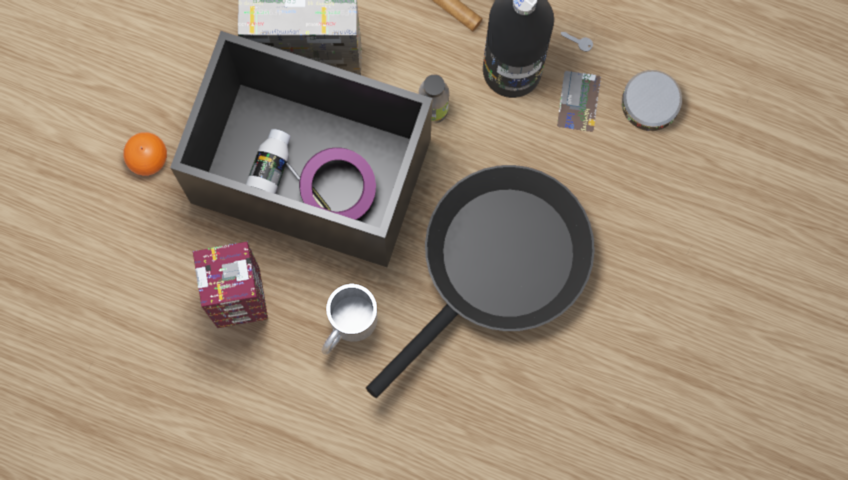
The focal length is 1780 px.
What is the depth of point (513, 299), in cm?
254.9
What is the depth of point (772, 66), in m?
2.62
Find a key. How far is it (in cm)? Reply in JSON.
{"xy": [581, 43], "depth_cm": 262.4}
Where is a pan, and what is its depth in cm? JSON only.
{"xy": [502, 256], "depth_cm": 256.1}
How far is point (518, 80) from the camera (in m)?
2.52
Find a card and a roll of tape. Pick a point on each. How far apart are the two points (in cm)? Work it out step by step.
Card: at (579, 101), depth ~ 260.9 cm
Roll of tape: at (339, 155), depth ~ 252.6 cm
Gap in the image plane ~ 35.7 cm
Depth gap = 260.9 - 252.6 = 8.3 cm
Straight-line distance = sqrt(gap in the image plane**2 + depth gap**2) = sqrt(35.7**2 + 8.3**2) = 36.7 cm
